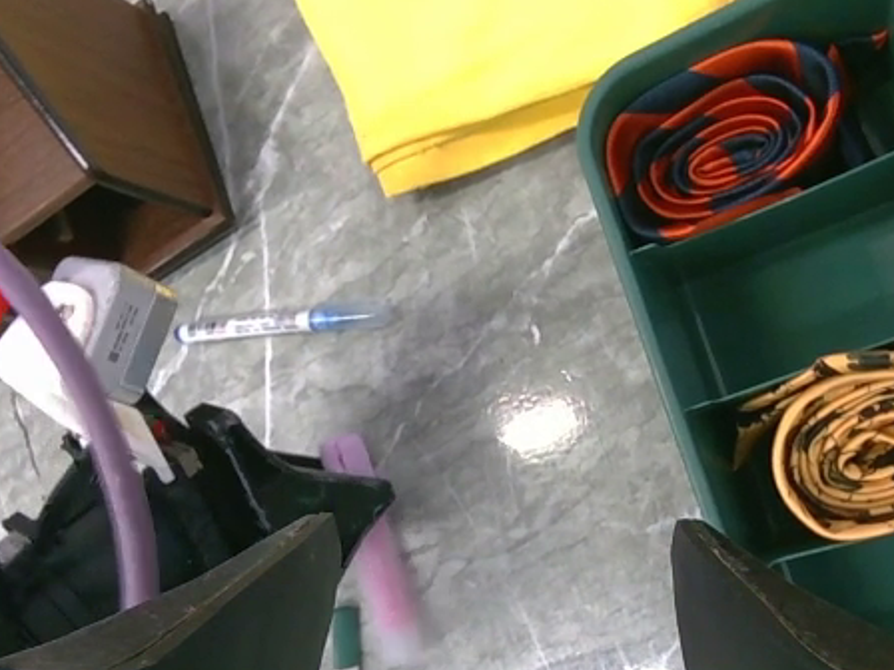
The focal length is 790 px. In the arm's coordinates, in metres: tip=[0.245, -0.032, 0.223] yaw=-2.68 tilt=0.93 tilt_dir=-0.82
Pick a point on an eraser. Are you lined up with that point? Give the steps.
Eraser: pixel (374, 561)
Where the gripper would land if lowered straight down: (697, 480)
Error right in the image: about -0.166 m
Error up in the image: about -0.045 m
Image right, in the arm's axes = (cos(yaw), sin(yaw)) = (cos(-2.68), sin(-2.68)) = (-0.895, -0.445)
Image up, in the arm's axes = (-sin(yaw), cos(yaw)) = (0.445, -0.895)
Move = error right * image right + error up * image up = -0.166 * (-0.895, -0.445) + (-0.045) * (0.445, -0.895) = (0.129, 0.114) m
Goal = tip + move = (0.245, -0.032) + (0.129, 0.114) = (0.374, 0.082) m
Length of the move = sqrt(0.129^2 + 0.114^2) = 0.172 m
Lined up (within 0.02 m)? 0.172 >= 0.02, so no
